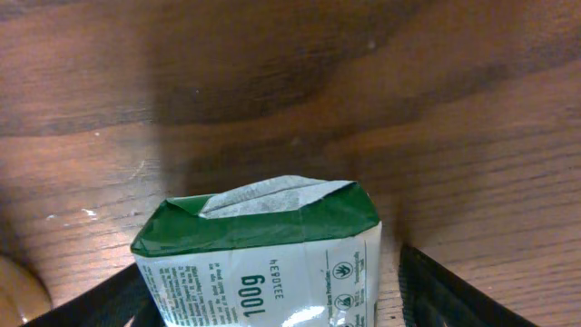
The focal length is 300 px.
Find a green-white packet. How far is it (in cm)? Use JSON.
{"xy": [257, 254], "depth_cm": 5.8}
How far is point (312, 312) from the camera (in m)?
0.065
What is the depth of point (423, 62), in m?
0.073
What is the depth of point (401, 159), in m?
0.082
